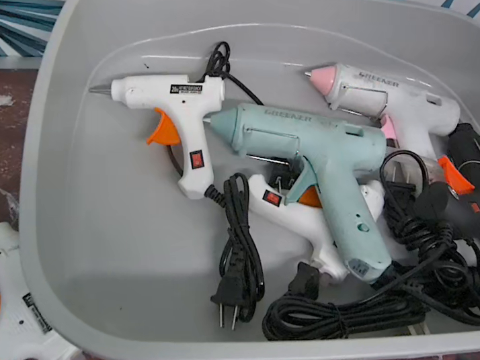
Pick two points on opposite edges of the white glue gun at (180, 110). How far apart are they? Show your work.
Actual span ≈ 8.4 cm
Edge pixels: (146, 142), (217, 77)
Apparent span = √((217 − 146)² + (142 − 77)²) = 96 px
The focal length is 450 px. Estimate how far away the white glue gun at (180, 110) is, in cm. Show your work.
Depth = focal length × actual span / apparent span = 450 × 8.4 / 96 = 39.4 cm
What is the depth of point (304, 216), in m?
0.38
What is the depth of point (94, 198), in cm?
36.8
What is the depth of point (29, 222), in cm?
26.1
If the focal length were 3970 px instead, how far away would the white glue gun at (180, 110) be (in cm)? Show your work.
Depth = focal length × actual span / apparent span = 3970 × 8.4 / 96 = 347.4 cm
